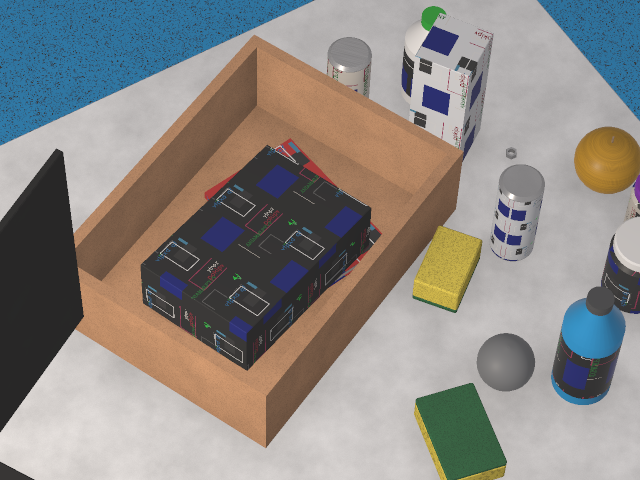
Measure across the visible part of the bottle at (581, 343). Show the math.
Physical size ≈ 6.6 cm
Edges: (559, 338), (618, 352)
Size in the image = sqrt((618 - 559)^2 + (352 - 338)^2) = 61 px
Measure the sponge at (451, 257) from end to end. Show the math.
Physical size ≈ 9.2 cm
Edges: (431, 304), (462, 233)
Size in the image = sqrt((462 - 431)^2 + (304 - 233)^2) = 77 px
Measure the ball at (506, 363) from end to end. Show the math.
Physical size ≈ 6.5 cm
Edges: (506, 333), (506, 390)
Size in the image = 390 - 333 = 57 px
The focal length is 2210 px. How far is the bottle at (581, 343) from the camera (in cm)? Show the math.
Distance = focal length * physical size / size in the image = 2210 * 6.6 / 61 = 239.1 cm
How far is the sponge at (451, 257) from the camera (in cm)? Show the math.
Distance = focal length * physical size / size in the image = 2210 * 9.2 / 77 = 264.1 cm
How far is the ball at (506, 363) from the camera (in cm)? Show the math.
Distance = focal length * physical size / size in the image = 2210 * 6.5 / 57 = 252.0 cm
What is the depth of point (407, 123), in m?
2.61
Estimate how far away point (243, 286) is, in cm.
248.4
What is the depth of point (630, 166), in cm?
265.1
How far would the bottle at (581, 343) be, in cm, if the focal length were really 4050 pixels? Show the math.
Distance = focal length * physical size / size in the image = 4050 * 6.6 / 61 = 438.2 cm
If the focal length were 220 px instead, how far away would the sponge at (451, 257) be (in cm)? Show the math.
Distance = focal length * physical size / size in the image = 220 * 9.2 / 77 = 26.3 cm
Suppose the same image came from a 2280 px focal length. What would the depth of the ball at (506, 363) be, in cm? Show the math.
Distance = focal length * physical size / size in the image = 2280 * 6.5 / 57 = 260.0 cm
